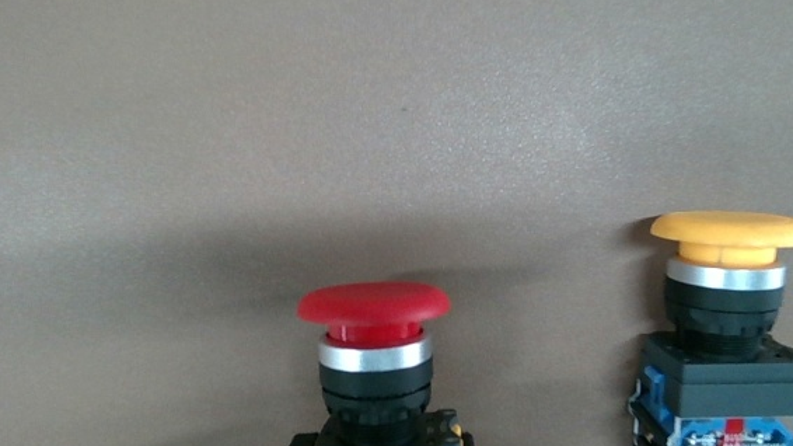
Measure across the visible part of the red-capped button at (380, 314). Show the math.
True size ≈ 3.7 cm
Edge pixels: (297, 314), (442, 314)
Size in the image = 442 − 297 = 145 px
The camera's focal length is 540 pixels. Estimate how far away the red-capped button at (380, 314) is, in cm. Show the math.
Distance = focal length × true size ÷ size in the image = 540 × 3.7 ÷ 145 = 13.8 cm
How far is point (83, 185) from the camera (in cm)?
16.3
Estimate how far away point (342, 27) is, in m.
0.156
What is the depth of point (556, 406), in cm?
17.0
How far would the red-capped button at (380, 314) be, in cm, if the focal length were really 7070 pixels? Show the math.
Distance = focal length × true size ÷ size in the image = 7070 × 3.7 ÷ 145 = 180.4 cm
